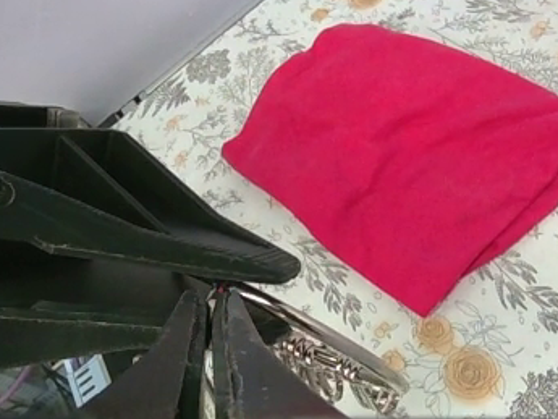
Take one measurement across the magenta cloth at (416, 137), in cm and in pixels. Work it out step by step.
Physical size ~ 21.9 cm
Edge pixels: (333, 251), (476, 57)
Size in pixels = sqrt((476 - 333)**2 + (251 - 57)**2) = 241 px
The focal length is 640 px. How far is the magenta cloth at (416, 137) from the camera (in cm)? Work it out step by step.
Depth = focal length * physical size / size in pixels = 640 * 21.9 / 241 = 58.2 cm
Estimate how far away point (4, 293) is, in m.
0.160
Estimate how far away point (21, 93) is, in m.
0.802
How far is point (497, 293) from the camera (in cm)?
47.7
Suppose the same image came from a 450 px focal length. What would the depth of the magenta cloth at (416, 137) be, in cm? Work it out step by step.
Depth = focal length * physical size / size in pixels = 450 * 21.9 / 241 = 40.9 cm
